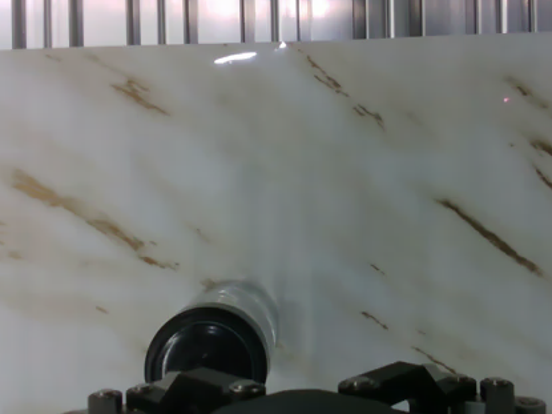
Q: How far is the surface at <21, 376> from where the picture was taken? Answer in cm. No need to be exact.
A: 43 centimeters
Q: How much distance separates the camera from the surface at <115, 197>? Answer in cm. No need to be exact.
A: 43 centimeters
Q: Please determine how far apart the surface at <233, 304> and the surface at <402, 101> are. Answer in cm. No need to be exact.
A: 19 centimeters
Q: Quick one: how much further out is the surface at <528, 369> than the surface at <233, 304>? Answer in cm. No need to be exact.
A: 7 centimeters
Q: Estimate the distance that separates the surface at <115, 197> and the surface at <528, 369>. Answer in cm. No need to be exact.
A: 32 centimeters
